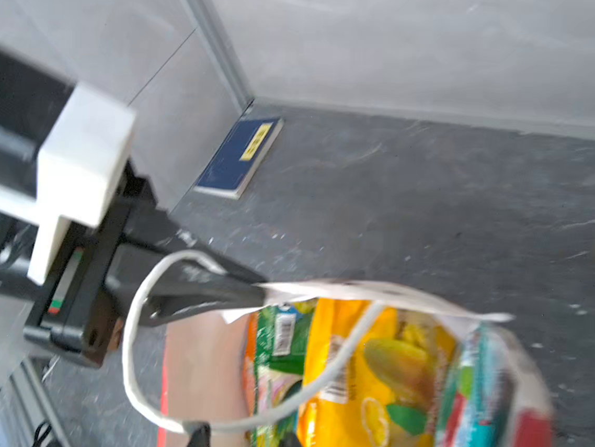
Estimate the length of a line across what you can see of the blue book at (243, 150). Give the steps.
Real size ≈ 19.2 cm
Endpoints: (214, 194), (265, 118)
Apparent size = √((265 - 214)² + (194 - 118)²) = 92 px
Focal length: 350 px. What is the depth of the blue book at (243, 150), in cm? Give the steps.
Depth = focal length · real size / apparent size = 350 · 19.2 / 92 = 73.0 cm
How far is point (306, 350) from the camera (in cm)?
28.9
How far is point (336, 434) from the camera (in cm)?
26.2
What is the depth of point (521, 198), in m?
0.427
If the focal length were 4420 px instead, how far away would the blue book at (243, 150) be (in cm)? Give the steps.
Depth = focal length · real size / apparent size = 4420 · 19.2 / 92 = 922.4 cm
